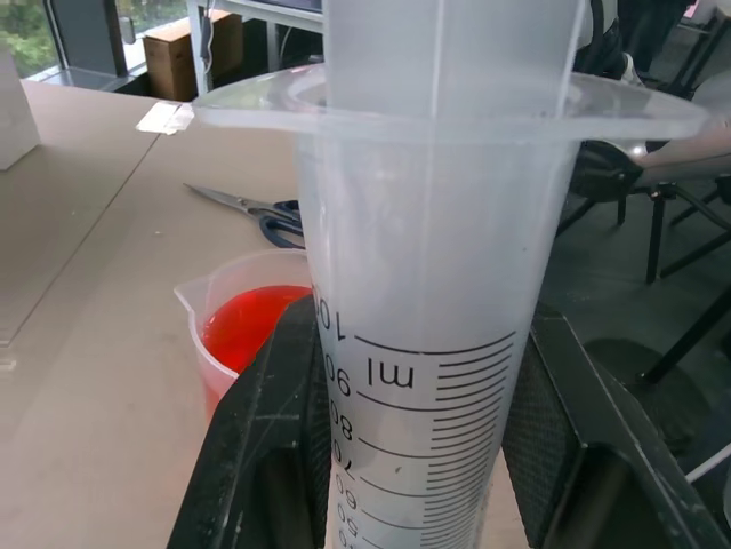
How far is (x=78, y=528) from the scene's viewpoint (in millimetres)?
209

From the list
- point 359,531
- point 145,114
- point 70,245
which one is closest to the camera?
point 359,531

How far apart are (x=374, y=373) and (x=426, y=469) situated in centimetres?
2.1

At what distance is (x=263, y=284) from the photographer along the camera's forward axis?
0.242 meters

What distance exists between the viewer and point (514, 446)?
0.243ft

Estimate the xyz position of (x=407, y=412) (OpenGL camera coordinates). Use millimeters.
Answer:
(6, -20, -65)

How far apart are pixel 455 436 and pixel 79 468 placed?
0.788 feet

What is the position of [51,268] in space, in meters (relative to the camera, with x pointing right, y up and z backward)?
(-0.237, 0.007, -0.334)

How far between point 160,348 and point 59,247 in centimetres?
13.8

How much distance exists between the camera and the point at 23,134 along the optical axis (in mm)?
435

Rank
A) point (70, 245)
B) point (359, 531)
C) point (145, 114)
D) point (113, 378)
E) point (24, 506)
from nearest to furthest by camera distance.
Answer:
point (359, 531) → point (24, 506) → point (113, 378) → point (70, 245) → point (145, 114)

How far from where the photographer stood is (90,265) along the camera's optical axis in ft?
1.121

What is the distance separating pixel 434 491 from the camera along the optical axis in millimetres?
75

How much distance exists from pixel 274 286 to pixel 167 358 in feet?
0.348

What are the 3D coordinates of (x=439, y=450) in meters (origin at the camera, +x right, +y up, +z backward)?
(0.011, -0.027, -0.069)

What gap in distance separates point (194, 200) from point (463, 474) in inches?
15.88

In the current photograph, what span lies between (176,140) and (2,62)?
16.1cm

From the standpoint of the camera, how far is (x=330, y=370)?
0.226ft

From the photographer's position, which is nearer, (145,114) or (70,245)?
(70,245)

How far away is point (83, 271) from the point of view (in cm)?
33.6

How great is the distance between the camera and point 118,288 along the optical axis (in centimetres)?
32.8

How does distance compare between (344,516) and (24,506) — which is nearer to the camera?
(344,516)

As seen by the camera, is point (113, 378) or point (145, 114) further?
point (145, 114)
